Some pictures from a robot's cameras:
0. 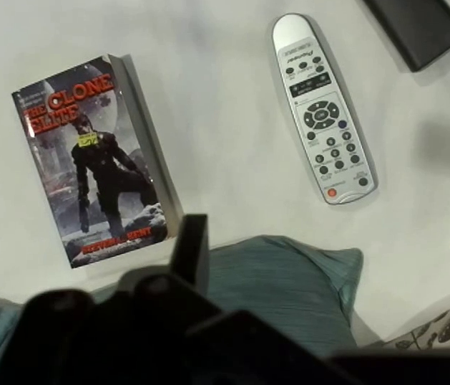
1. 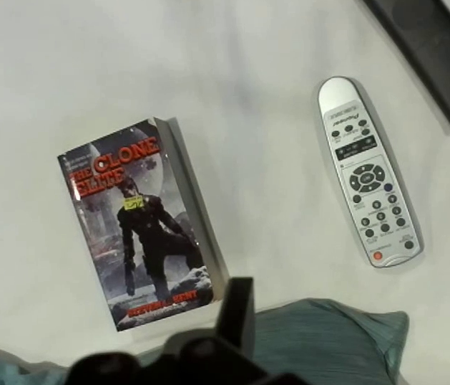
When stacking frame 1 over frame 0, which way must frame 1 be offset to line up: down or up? Up
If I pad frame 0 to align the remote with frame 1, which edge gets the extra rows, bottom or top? Top
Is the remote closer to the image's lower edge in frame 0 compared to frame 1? No
